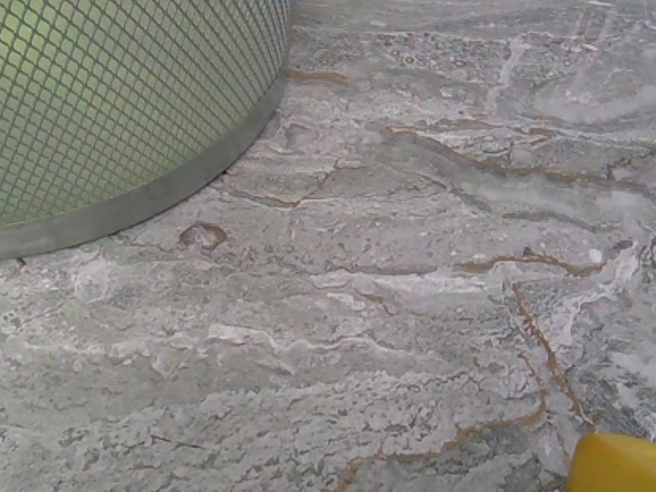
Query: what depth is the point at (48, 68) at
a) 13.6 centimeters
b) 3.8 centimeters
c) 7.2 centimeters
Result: a
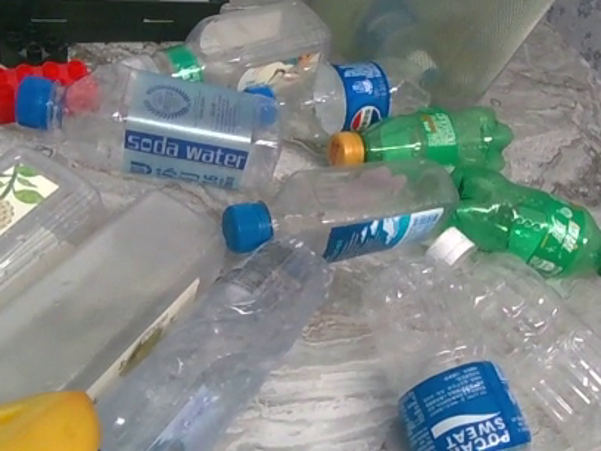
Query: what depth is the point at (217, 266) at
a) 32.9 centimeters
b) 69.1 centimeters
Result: a
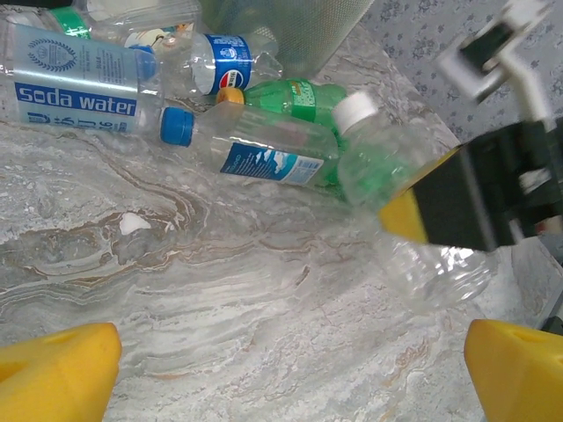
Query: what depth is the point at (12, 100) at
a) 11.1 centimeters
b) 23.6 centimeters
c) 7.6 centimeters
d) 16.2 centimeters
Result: b
